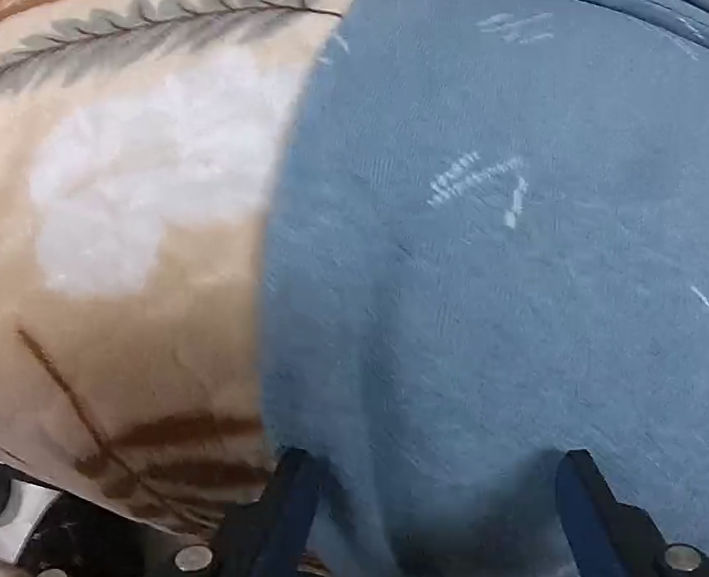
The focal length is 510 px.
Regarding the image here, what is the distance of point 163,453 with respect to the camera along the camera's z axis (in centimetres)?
13.3

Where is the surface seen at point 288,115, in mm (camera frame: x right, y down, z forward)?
(-23, -57, 160)

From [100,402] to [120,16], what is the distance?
0.189m

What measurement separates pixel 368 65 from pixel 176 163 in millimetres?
72

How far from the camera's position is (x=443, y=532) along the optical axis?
115 mm

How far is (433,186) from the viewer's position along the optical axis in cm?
13.7

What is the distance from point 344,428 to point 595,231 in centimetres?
8.9

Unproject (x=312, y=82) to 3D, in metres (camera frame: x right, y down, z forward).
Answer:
(-0.015, -0.067, 0.156)

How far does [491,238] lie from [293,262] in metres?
0.052

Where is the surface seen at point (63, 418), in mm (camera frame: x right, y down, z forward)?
(-92, 37, 136)

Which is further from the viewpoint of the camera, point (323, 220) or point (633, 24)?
point (633, 24)

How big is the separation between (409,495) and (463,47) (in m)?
0.160

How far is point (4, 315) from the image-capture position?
13.4 cm

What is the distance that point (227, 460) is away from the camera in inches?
5.15

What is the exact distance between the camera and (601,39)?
0.659 ft

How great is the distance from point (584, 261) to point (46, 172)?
7.03 inches

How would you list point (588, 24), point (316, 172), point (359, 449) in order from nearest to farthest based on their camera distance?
point (359, 449) < point (316, 172) < point (588, 24)

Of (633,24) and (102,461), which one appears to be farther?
(633,24)

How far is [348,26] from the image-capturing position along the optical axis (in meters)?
0.177

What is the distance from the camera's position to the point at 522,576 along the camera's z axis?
11.5 cm

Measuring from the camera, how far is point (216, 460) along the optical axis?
0.431ft

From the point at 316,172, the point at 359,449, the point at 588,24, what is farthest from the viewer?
the point at 588,24

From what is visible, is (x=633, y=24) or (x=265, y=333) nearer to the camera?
(x=265, y=333)
